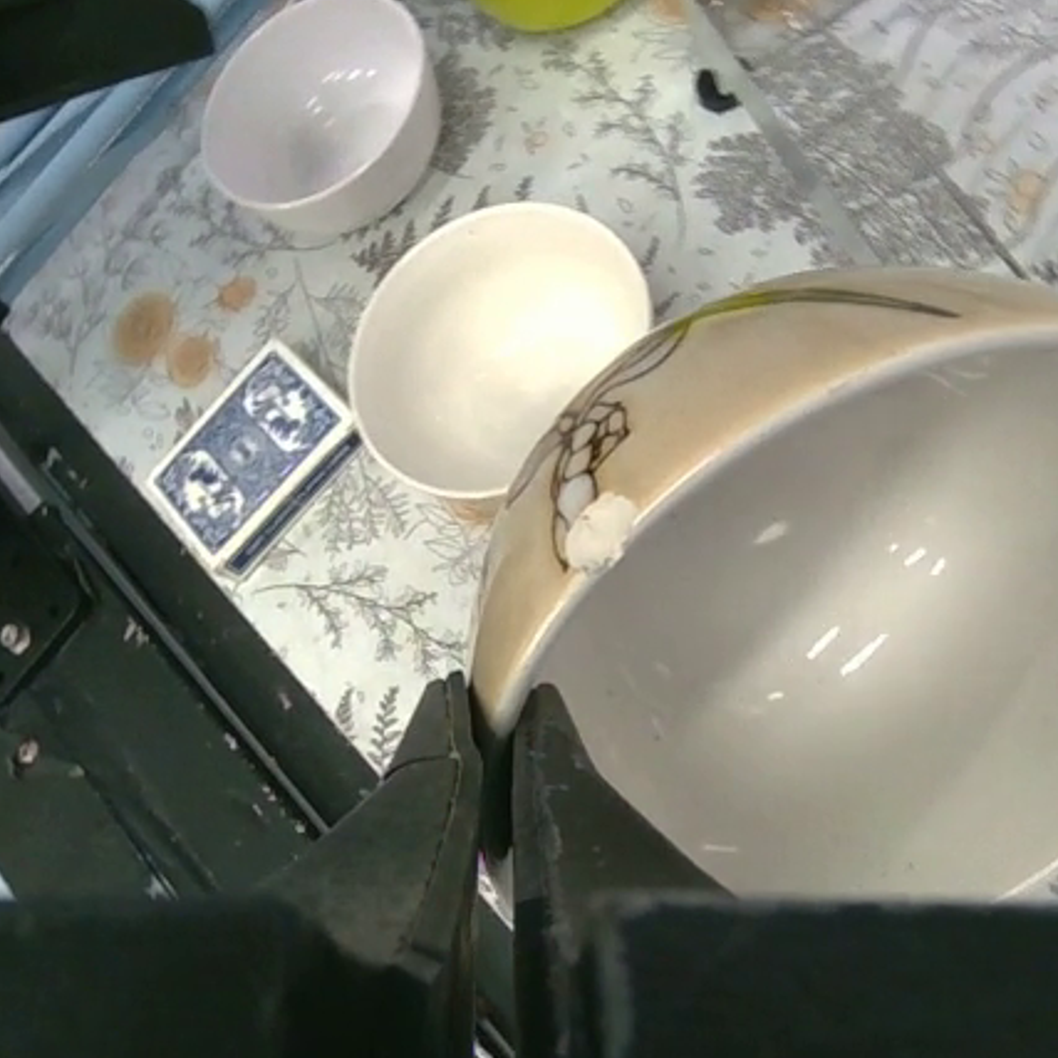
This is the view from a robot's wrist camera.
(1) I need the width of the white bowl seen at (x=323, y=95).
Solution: 109 mm, roughly.
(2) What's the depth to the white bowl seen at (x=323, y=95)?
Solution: I'd estimate 499 mm.
